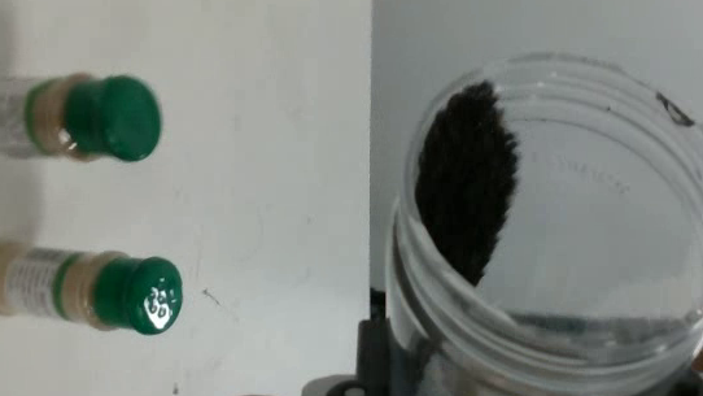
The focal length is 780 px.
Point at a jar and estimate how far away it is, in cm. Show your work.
Position in the image: (108, 291)
Edge pixels: (73, 321), (79, 252)
Size in pixels = √((79 − 73)² + (321 − 252)²) = 69 px
Actual size ≈ 3.2 cm
Depth = focal length × actual size ÷ size in pixels = 780 × 3.2 ÷ 69 = 36.2 cm
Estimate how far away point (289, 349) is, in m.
0.668
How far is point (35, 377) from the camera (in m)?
0.431
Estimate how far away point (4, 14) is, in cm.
39.0
